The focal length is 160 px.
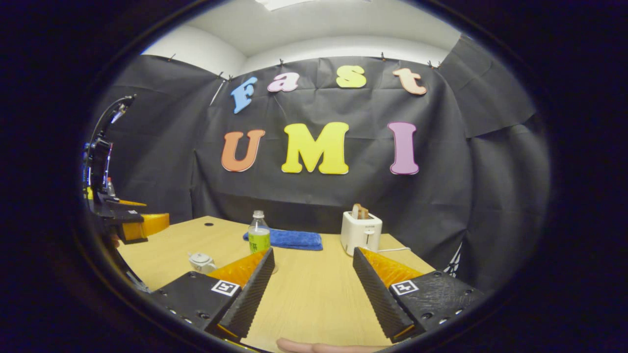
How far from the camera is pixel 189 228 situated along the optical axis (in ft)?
2.036

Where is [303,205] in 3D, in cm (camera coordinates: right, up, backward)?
(-6.4, -14.8, -81.2)

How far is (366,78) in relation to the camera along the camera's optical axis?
32.50 inches

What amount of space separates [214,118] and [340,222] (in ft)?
4.519

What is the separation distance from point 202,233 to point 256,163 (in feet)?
1.849

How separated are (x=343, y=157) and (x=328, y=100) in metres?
0.442

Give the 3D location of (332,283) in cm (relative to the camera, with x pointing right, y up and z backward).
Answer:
(4.7, -33.0, -35.5)

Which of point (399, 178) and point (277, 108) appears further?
point (277, 108)

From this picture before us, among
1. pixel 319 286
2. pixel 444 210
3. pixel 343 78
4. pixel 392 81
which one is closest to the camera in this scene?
pixel 319 286

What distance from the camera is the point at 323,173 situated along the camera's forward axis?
810mm

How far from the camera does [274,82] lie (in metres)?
1.003

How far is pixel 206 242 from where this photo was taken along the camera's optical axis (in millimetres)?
519

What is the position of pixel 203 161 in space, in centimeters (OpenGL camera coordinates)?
(-89.3, 17.7, -100.9)

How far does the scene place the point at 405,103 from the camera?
72.0 cm

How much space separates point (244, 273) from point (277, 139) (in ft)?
3.002

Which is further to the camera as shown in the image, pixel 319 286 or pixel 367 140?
pixel 367 140

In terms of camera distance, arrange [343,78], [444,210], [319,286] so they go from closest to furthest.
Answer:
[319,286] → [444,210] → [343,78]

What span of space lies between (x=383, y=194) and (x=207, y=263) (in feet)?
2.548

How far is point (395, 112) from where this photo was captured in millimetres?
733

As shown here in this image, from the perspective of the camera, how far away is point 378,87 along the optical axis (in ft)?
2.607

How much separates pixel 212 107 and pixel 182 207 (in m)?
1.071

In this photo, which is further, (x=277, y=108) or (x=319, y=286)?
(x=277, y=108)

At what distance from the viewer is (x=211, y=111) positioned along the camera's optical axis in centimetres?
109.5
